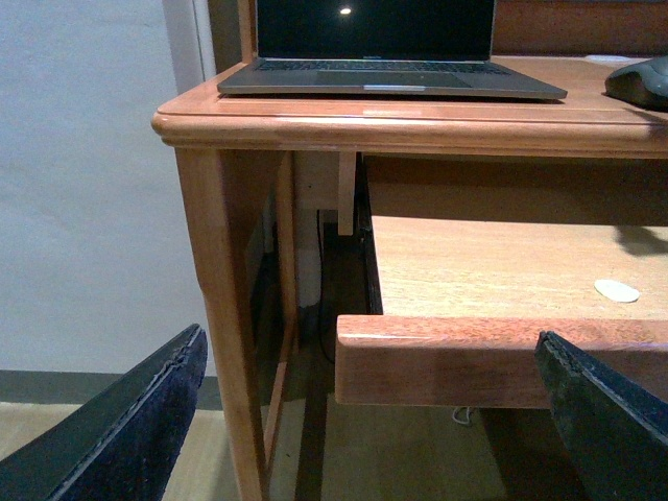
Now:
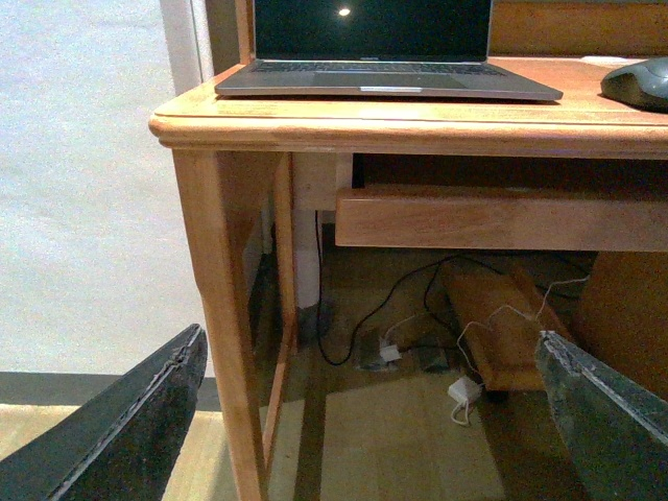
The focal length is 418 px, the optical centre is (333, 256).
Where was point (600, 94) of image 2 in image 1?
[604, 93]
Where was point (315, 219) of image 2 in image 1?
[317, 219]
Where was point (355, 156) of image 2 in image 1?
[358, 155]
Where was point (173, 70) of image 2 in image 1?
[175, 68]
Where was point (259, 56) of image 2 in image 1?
[261, 55]
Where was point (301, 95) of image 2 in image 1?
[303, 93]
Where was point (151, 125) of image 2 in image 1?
[154, 124]
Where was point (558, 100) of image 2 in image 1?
[562, 99]
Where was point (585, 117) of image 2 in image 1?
[588, 116]
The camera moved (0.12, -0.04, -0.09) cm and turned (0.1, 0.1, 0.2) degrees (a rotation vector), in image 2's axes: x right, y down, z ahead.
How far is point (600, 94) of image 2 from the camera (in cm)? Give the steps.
Match in image 1: (604, 93)
Lens distortion: small
Corrected for the turn = (604, 93) rotated by (-0.1, -0.1, -0.2) degrees = (602, 93)
Shift in x = 602 − 600 = 2 px, too small to triangulate
Estimated depth ≈ 39.9 cm
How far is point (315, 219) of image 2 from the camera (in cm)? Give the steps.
Match in image 1: (317, 219)
Lens distortion: small
Corrected for the turn = (317, 219) rotated by (-0.1, -0.1, -0.2) degrees = (316, 220)
Shift in x = 316 − 315 = 1 px, too small to triangulate
Estimated depth ≈ 93.8 cm
